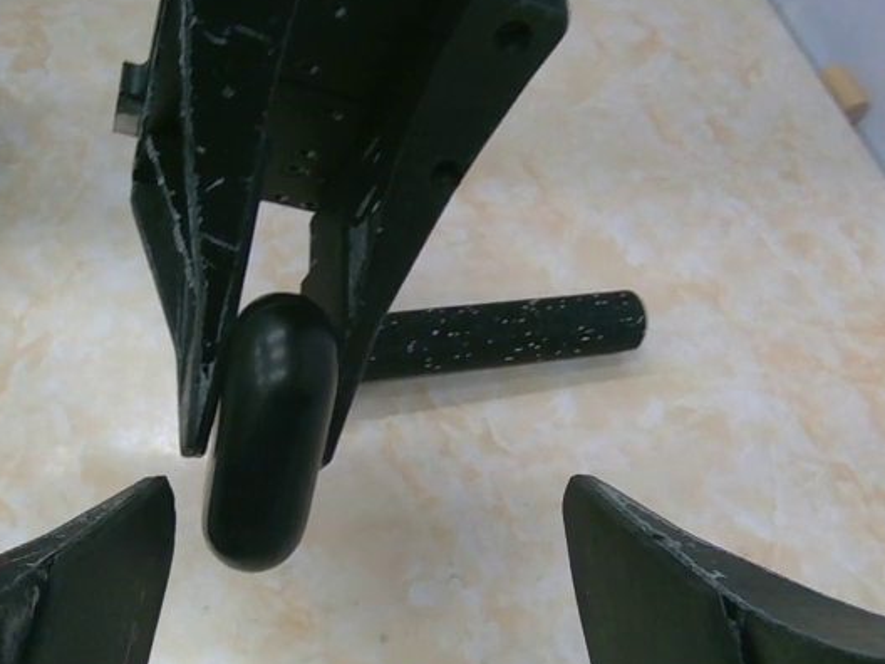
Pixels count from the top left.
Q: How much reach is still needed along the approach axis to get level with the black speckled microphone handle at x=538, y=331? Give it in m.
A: 0.233m
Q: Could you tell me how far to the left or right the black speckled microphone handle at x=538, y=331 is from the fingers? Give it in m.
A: 0.095m right
